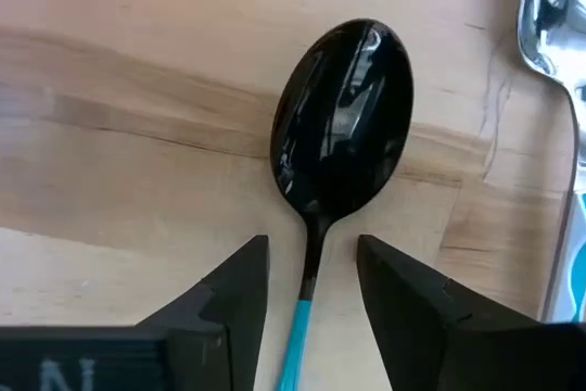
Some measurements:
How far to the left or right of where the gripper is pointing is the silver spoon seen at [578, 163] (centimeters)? 7.1 centimeters to the right
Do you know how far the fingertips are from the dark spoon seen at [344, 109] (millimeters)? 48 millimeters
